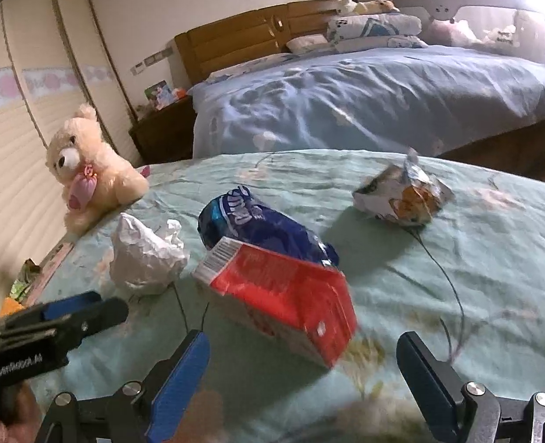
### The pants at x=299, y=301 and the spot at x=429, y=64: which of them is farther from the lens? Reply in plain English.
No pants in view, so I can't say.

### At which pixel can you see a pale green floral bedspread, and how far away, in cm?
x=514, y=266, 11.9 centimetres

### If you measured straight from the spot at x=89, y=194 to the spot at x=323, y=360 with a ruler, what would you get? Reply in plain English.
44.1 centimetres or so.

### depth from camera for the spot at x=299, y=169
Reply in plain English.
I'd say 29.4 centimetres.

